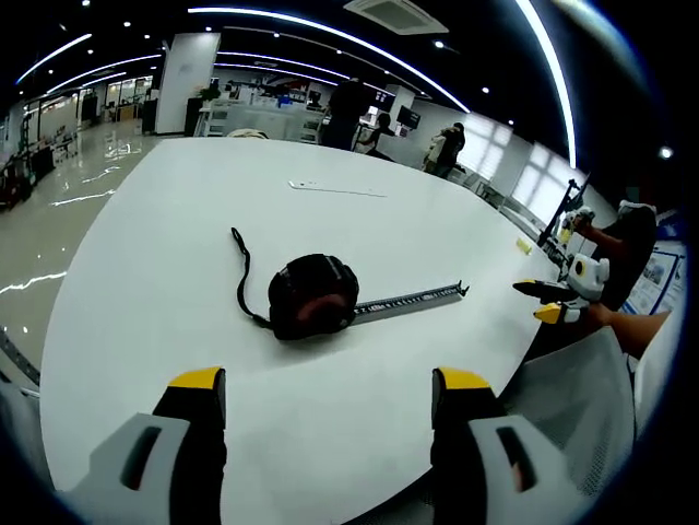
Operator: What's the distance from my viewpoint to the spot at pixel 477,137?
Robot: 451.1 centimeters, roughly.
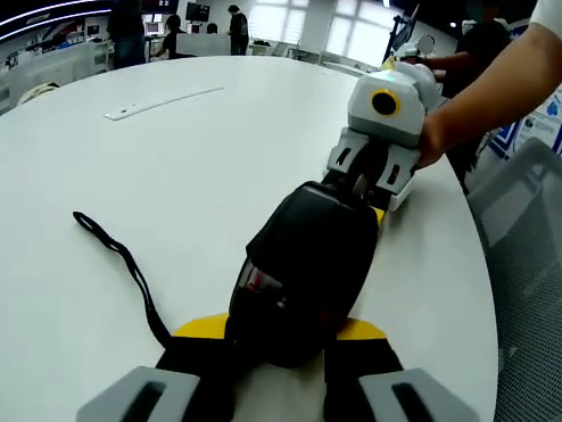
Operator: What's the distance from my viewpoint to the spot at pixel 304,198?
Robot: 9.0 centimeters, roughly.
